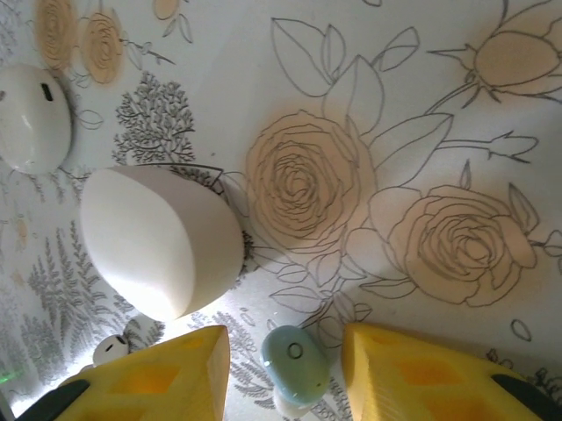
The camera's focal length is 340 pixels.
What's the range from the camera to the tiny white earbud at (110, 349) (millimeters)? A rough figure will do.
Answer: 158
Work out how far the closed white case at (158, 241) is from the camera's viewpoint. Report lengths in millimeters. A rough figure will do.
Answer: 92
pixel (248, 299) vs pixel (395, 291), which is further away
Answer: pixel (248, 299)
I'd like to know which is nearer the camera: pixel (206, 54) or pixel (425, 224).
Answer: pixel (425, 224)
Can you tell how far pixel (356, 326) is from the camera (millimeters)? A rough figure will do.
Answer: 86
